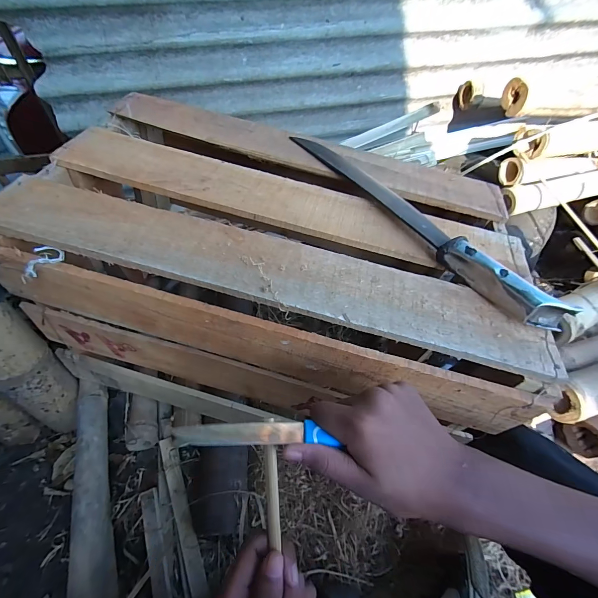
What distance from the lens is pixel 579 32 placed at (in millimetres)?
981

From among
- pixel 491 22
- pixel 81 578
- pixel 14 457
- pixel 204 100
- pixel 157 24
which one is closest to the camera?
pixel 81 578

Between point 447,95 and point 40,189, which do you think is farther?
point 447,95

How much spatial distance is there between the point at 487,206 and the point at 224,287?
38.2 cm

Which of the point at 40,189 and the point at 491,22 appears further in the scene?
the point at 491,22

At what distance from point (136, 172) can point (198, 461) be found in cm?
47.1

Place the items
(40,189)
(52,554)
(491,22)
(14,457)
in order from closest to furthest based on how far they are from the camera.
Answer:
(40,189) → (52,554) → (14,457) → (491,22)

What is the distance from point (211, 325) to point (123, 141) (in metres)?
0.286

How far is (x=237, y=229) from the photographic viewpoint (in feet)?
1.144

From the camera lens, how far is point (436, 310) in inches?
12.71

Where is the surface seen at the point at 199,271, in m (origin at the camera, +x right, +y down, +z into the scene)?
(-0.097, -0.026, 0.304)

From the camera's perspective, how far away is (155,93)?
2.553ft

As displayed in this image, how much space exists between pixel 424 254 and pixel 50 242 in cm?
39.3

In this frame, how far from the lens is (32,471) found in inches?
20.65

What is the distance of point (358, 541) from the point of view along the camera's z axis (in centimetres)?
50.2

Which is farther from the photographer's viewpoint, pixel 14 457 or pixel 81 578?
pixel 14 457

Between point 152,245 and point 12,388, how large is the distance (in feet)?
1.126

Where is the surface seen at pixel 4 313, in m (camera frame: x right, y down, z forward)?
(-0.375, 0.019, 0.386)

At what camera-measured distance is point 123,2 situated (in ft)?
2.182

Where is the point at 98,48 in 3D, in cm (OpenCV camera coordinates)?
(-44.0, -54.6, 69.5)

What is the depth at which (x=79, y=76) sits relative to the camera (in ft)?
2.357

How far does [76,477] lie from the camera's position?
18.15 inches

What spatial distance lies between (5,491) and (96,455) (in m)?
0.188
